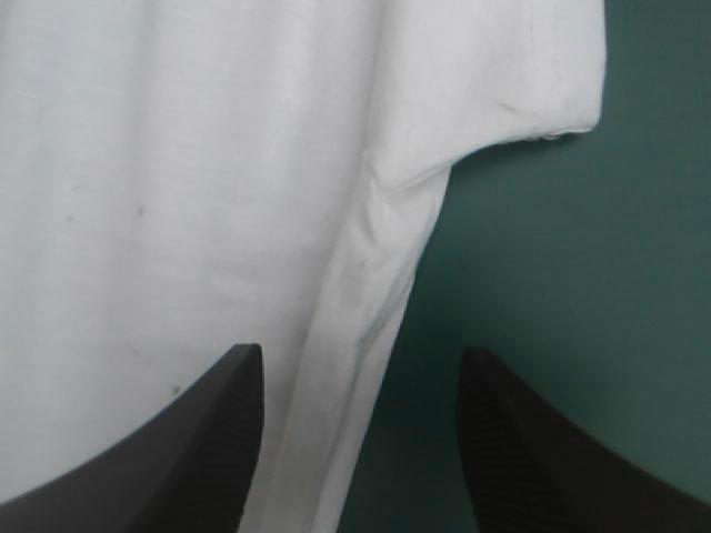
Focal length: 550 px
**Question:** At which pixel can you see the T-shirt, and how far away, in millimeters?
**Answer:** [166, 166], 182 mm

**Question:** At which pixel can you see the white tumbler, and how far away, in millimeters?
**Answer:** I don't see a white tumbler.

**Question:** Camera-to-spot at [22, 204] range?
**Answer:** About 184 mm.

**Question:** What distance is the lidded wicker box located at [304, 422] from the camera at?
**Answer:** I don't see the lidded wicker box anywhere in the frame.

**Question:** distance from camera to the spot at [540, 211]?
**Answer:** 165 mm, roughly.

